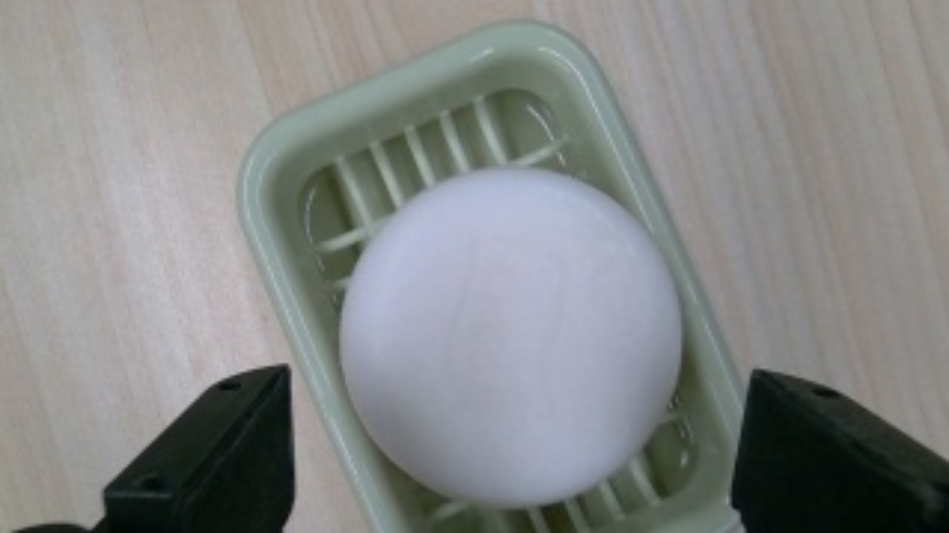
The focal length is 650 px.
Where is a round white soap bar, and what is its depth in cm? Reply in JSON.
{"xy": [510, 346], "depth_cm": 11.5}
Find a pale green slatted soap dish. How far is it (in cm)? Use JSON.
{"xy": [361, 135], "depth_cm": 14.5}
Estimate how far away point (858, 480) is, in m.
0.071
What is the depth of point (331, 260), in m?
0.157
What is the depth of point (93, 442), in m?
0.172
